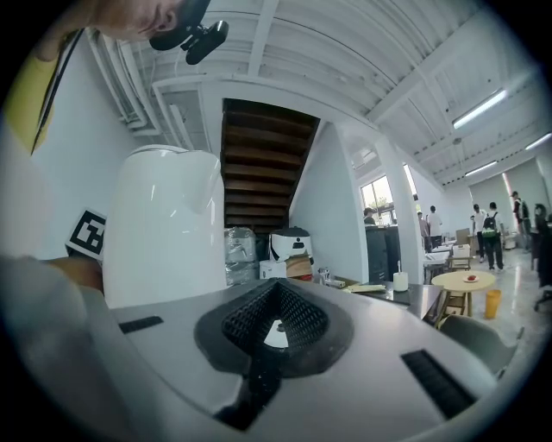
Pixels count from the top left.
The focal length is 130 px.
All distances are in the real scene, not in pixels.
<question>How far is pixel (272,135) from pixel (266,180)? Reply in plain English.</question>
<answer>roughly 2.5 feet</answer>
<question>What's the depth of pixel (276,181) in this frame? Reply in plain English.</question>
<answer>Pixel (276,181) sits about 7.5 feet away.</answer>
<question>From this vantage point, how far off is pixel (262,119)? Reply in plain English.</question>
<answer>Close to 4.8 feet.</answer>
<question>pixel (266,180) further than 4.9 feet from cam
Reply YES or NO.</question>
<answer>YES</answer>
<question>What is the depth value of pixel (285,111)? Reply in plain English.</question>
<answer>4.8 feet or so.</answer>
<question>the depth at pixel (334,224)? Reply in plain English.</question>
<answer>The depth is 4.9 feet.</answer>
